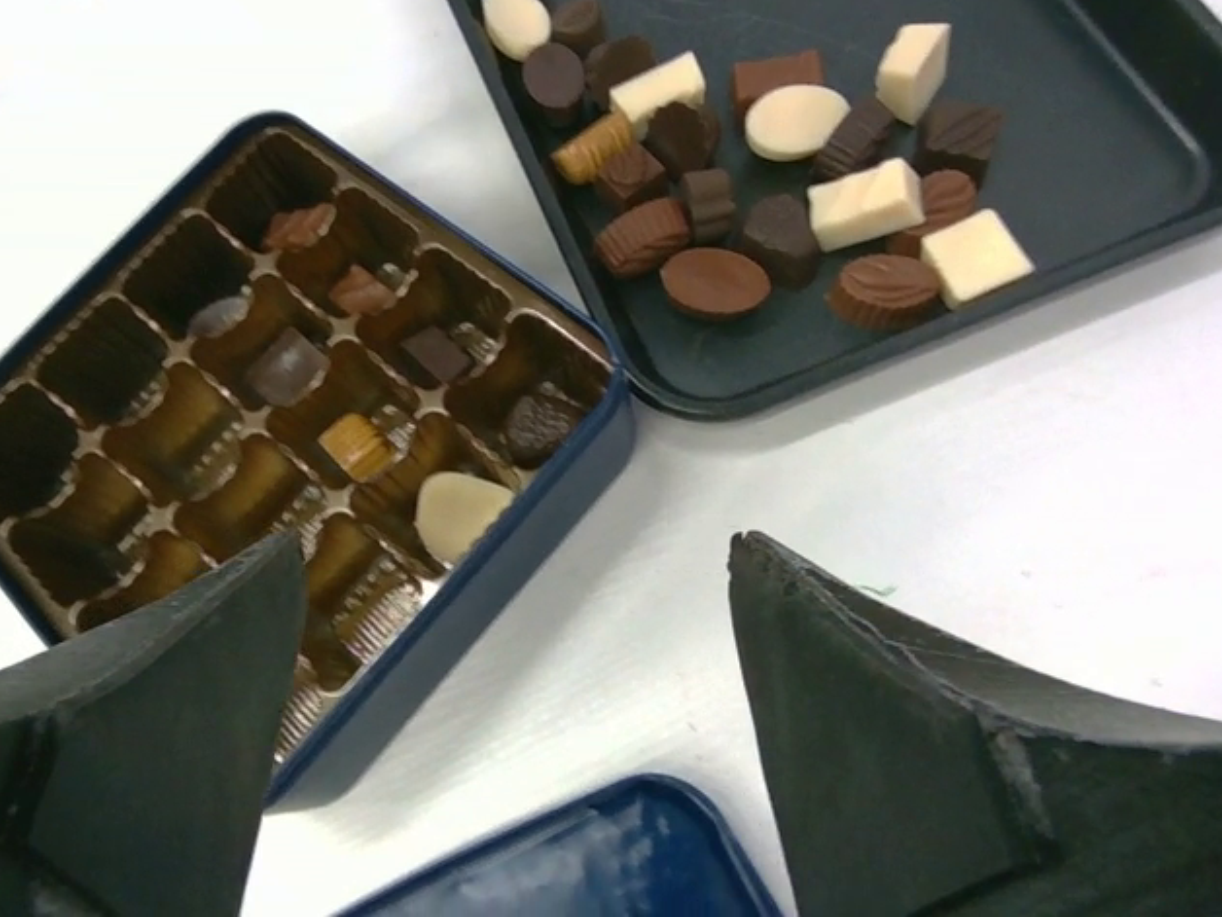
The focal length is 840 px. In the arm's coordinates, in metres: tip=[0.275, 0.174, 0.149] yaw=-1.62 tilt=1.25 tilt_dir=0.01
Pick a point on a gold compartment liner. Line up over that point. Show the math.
Gold compartment liner: pixel (129, 468)
Going straight down, the gripper lands at: (590, 648)
Gap right in the image ≈ -0.153 m
Gap up in the image ≈ 0.059 m
Image right, in the arm's axes = (cos(yaw), sin(yaw)) = (cos(-1.62), sin(-1.62)) = (-0.049, -0.999)
Image up, in the arm's axes = (-sin(yaw), cos(yaw)) = (0.999, -0.049)
Move = gap right × image right + gap up × image up = -0.153 × (-0.049, -0.999) + 0.059 × (0.999, -0.049) = (0.066, 0.150) m
Goal = tip + move = (0.275, 0.174) + (0.066, 0.150) = (0.341, 0.324) m
Distance to move = √(0.066² + 0.150²) = 0.164 m
Lined up before moving (within 0.02 m)? 0.164 ≥ 0.02, so no
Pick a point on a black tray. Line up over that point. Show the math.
Black tray: pixel (1149, 133)
Going straight down, the gripper lands at: (590, 648)
Gap right in the image ≈ 0.212 m
Gap up in the image ≈ 0.181 m
Image right, in the arm's axes = (cos(yaw), sin(yaw)) = (cos(-1.62), sin(-1.62)) = (-0.049, -0.999)
Image up, in the arm's axes = (-sin(yaw), cos(yaw)) = (0.999, -0.049)
Move = gap right × image right + gap up × image up = 0.212 × (-0.049, -0.999) + 0.181 × (0.999, -0.049) = (0.170, -0.221) m
Goal = tip + move = (0.275, 0.174) + (0.170, -0.221) = (0.445, -0.047) m
Distance to move = √(0.170² + (-0.221)²) = 0.279 m
Lined up before moving (within 0.02 m)? 0.279 ≥ 0.02, so no
